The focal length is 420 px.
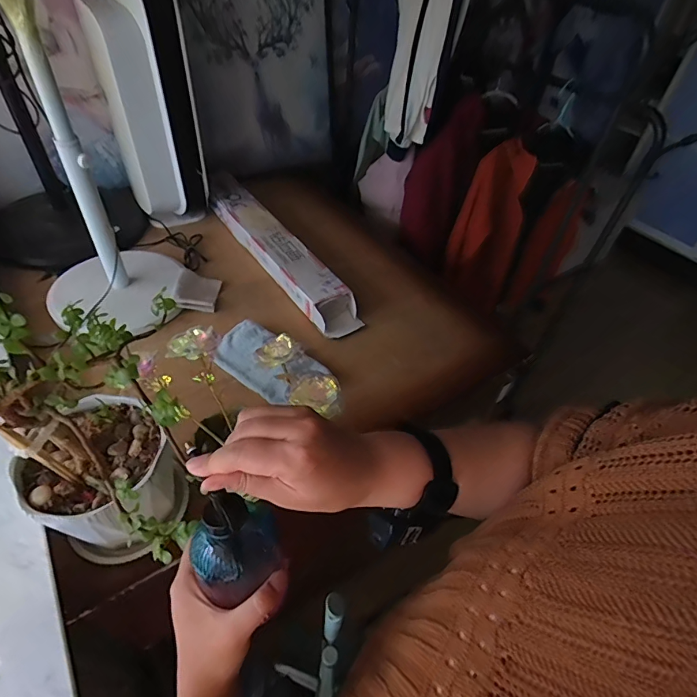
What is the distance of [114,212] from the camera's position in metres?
1.130

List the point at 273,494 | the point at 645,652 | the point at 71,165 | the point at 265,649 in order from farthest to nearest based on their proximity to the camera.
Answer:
1. the point at 265,649
2. the point at 71,165
3. the point at 273,494
4. the point at 645,652

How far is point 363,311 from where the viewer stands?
99.6cm

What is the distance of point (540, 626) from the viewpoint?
24.9 cm

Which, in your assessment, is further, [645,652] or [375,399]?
[375,399]

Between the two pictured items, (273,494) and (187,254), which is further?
(187,254)

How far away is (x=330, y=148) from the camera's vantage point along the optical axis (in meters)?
1.472

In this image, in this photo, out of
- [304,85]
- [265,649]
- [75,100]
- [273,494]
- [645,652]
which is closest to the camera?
[645,652]

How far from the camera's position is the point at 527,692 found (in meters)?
0.231

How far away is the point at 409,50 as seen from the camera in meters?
1.104

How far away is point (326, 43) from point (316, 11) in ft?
0.275

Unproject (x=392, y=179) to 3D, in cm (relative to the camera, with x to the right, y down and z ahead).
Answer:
(13.9, -53.9, 134.5)

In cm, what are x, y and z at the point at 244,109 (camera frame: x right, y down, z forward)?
(-32.0, -73.5, 129.9)

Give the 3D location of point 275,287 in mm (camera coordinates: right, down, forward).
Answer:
(-184, -154, 1067)

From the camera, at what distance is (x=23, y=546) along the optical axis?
0.548 m

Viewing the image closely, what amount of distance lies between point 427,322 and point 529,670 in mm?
766

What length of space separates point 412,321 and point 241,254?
1.683ft

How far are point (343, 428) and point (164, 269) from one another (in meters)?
0.823

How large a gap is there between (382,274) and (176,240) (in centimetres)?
56.2

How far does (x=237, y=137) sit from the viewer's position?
4.326 ft

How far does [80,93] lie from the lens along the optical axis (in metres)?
1.152

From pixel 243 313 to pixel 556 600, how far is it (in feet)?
2.781

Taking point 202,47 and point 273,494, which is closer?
point 273,494
